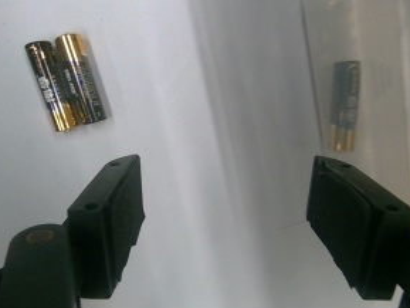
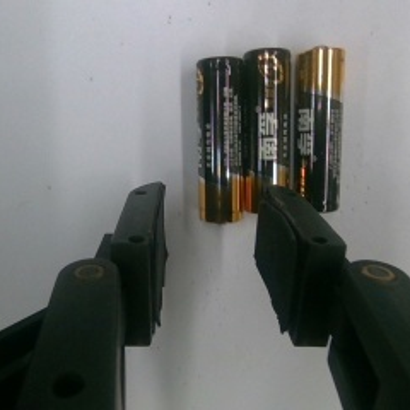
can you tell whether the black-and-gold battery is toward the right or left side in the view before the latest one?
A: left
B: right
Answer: A: left
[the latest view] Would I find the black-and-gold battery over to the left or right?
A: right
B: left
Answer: A: right
